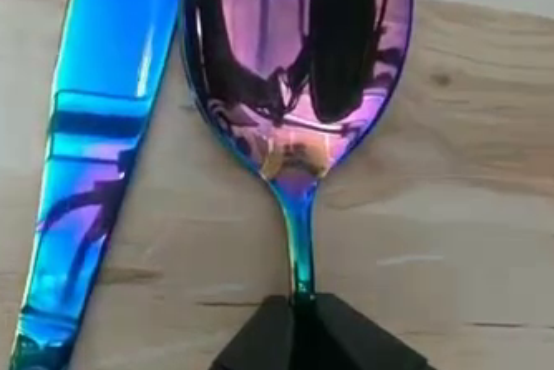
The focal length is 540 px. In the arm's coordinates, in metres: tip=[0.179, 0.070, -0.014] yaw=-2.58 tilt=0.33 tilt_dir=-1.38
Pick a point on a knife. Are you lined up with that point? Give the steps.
Knife: pixel (92, 156)
Going straight down, the gripper lands at: (298, 314)
Offset right in the image: about -0.038 m
Offset up in the image: about 0.031 m
Image right, in the arm's axes = (cos(yaw), sin(yaw)) = (cos(-2.58), sin(-2.58)) = (-0.846, -0.533)
Image up, in the arm's axes = (-sin(yaw), cos(yaw)) = (0.533, -0.846)
Move = offset right * image right + offset up * image up = -0.038 * (-0.846, -0.533) + 0.031 * (0.533, -0.846) = (0.049, -0.006) m
Goal = tip + move = (0.179, 0.070) + (0.049, -0.006) = (0.228, 0.064) m
Length of the move = sqrt(0.049^2 + (-0.006)^2) = 0.049 m
Lined up (within 0.02 m)? 0.049 >= 0.02, so no
